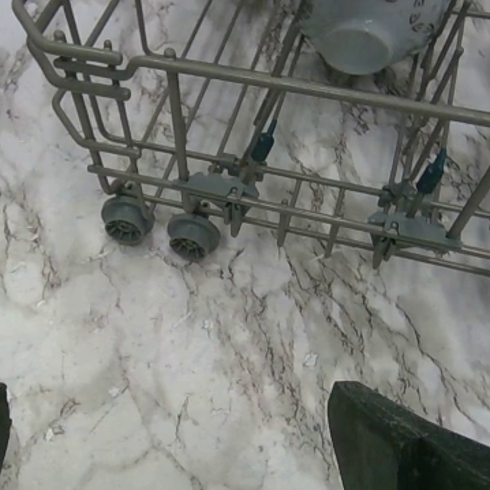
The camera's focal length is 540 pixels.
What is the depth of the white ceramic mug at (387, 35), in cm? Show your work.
True span ≈ 8.6 cm
Endpoints: (305, 35), (433, 35)
Apparent span = 433 - 305 = 128 px
Distance = focal length × true span / apparent span = 540 × 8.6 / 128 = 36.3 cm
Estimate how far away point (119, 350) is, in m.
0.345
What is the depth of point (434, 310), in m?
0.346
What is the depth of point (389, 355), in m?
0.335
